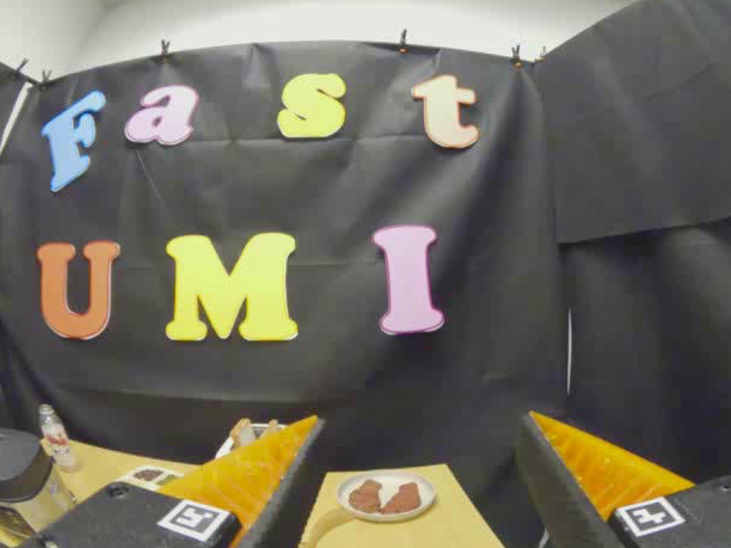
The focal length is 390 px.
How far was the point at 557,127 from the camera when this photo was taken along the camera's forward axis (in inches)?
38.93

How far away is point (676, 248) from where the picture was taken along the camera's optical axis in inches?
24.81

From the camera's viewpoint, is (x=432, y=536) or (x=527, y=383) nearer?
(x=432, y=536)

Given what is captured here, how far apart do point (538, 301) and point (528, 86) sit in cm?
80.9

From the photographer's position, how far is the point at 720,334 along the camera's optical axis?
1.678 ft

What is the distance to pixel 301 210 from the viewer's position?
1000mm

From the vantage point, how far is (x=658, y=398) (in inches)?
25.56

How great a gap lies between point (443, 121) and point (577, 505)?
44.91 inches

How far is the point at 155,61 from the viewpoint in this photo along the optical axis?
37.45 inches

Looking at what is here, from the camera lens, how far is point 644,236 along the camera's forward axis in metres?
0.720

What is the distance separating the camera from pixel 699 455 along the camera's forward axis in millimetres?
498

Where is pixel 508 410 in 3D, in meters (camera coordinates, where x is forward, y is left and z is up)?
(0.968, -0.390, -0.437)

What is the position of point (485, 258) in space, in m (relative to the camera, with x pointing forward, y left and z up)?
(1.013, -0.325, 0.048)

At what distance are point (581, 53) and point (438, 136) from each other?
55.2cm

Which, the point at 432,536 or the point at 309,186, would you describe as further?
the point at 309,186

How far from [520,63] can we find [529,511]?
1.745 meters

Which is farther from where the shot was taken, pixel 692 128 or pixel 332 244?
pixel 332 244

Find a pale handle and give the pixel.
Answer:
(321,529)
